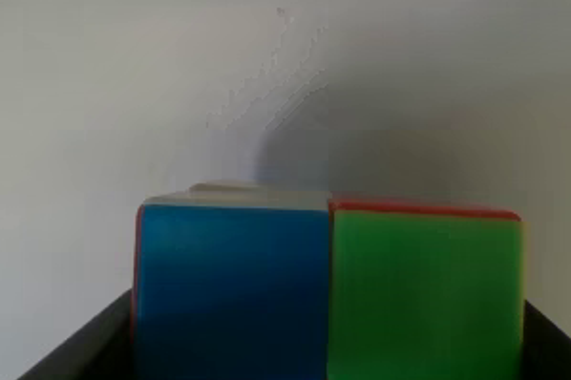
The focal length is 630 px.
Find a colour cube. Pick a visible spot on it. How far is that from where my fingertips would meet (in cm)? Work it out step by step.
Where the fingertips would meet: at (327, 305), depth ~ 9.9 cm
Colour cube: at (331, 304), depth ~ 8.7 cm
Forward = object depth - fingertip depth = 8.7 - 9.9 = -1.2 cm
Right of the fingertips ~ 0.1 cm
Down from the fingertips ~ -0.4 cm
Straight-line distance = sqrt(forward**2 + right**2 + down**2) = sqrt((-1.2)**2 + 0.1**2 + (-0.4)**2) = 1.3 cm
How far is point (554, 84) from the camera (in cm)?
17.2
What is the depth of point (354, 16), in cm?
17.9
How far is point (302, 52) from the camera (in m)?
0.177
